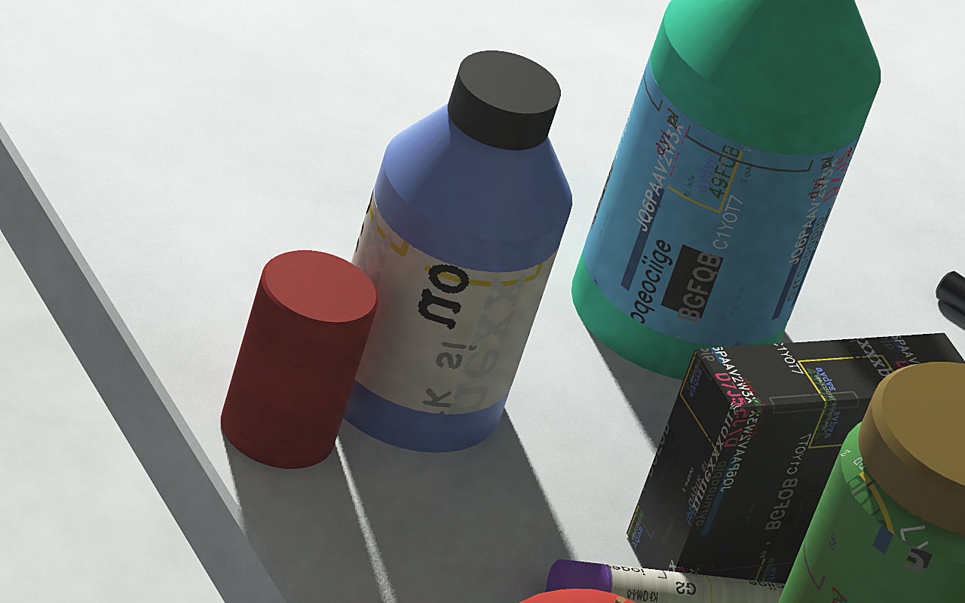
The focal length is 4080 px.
How far away from the viewer does the cylinder at pixel <298, 359> sit?
A: 0.75 m
B: 1.15 m
=> B
Where along the depth axis is the bottle at pixel <459, 256>, counting from the camera?
A: 1.16 m
B: 0.63 m
=> A
Relative to the camera, is the spot at <647, 47> farther off than the spot at <503, 68>?
A: No
B: Yes
=> B
Between the spot at <137, 485> and the spot at <408, 358>, what's closest to the camera?
A: the spot at <408, 358>
B: the spot at <137, 485>
=> A
How far does the spot at <96, 260> lie from the point of view of this shot?
A: 0.62 m
B: 1.23 m
C: 0.87 m
=> B
Work out how far the spot at <675, 52> is from the camera's viewpoint.
A: 0.58 m
B: 1.21 m
C: 0.84 m
D: 0.40 m
=> B
Find the depth of the spot at <3, 179>.
A: 1.27 m
B: 3.98 m
C: 0.72 m
D: 2.25 m
=> A
